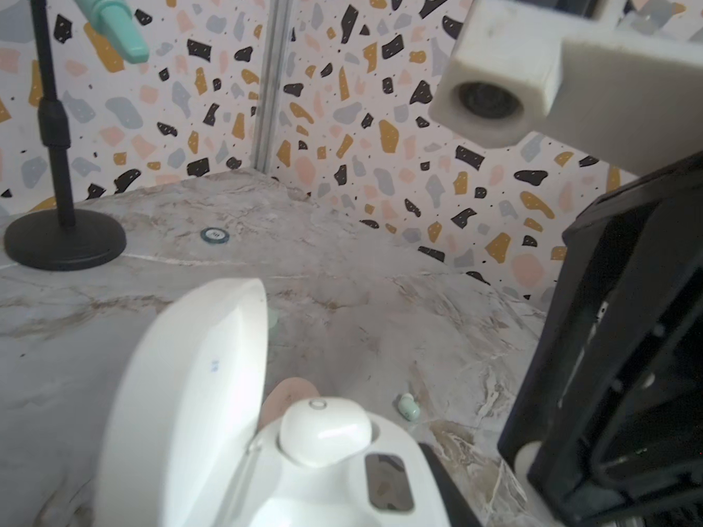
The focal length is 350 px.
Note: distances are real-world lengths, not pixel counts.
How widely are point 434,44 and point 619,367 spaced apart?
662mm

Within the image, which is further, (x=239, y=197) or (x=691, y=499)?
(x=239, y=197)

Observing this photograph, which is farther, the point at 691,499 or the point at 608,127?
the point at 608,127

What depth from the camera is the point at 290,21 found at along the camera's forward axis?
27.74 inches

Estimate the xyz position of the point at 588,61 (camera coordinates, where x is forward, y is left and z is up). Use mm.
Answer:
(95, -61, 49)

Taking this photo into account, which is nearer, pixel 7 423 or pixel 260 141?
pixel 7 423

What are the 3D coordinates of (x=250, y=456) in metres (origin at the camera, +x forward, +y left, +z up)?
(0.077, 0.023, -0.040)

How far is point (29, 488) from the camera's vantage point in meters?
0.207

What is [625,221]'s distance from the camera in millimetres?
115

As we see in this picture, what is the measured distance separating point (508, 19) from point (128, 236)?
486 mm

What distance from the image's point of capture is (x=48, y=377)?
26.7 cm

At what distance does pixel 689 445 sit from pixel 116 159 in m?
0.665

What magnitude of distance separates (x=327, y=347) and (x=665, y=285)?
1.088 feet

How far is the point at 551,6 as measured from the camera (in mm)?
94

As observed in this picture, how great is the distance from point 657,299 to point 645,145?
0.055 m

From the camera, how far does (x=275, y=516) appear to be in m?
0.063

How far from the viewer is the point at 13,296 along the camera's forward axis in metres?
0.319

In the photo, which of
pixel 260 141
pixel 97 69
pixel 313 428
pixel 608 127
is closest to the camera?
pixel 313 428

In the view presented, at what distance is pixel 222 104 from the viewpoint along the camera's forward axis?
67.8 centimetres

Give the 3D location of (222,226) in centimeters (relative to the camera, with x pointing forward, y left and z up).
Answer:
(53.6, 20.1, 5.3)

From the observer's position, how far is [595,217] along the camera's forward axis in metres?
0.128

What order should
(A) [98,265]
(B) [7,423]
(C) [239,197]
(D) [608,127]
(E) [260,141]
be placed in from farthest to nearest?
(E) [260,141] > (C) [239,197] > (A) [98,265] > (B) [7,423] > (D) [608,127]

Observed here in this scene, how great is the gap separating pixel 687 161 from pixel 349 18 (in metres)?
0.692
